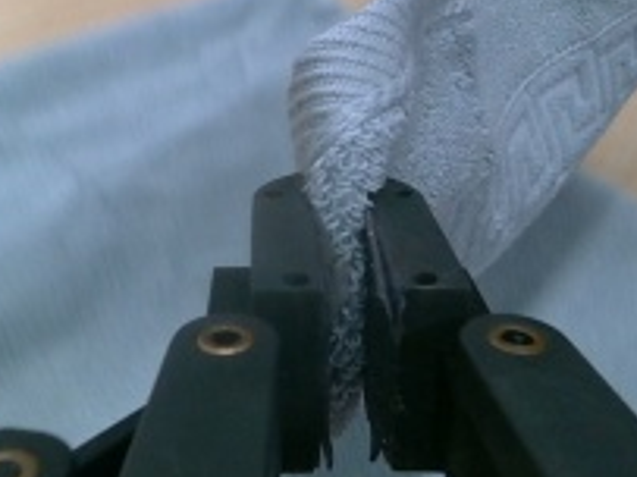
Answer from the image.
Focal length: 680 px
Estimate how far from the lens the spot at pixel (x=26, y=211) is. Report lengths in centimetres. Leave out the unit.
28.4
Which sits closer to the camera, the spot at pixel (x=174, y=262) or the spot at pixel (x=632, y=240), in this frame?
spot at pixel (x=174, y=262)
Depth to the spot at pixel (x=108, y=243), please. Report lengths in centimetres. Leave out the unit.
28.6
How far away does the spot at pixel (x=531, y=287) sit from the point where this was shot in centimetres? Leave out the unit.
35.1
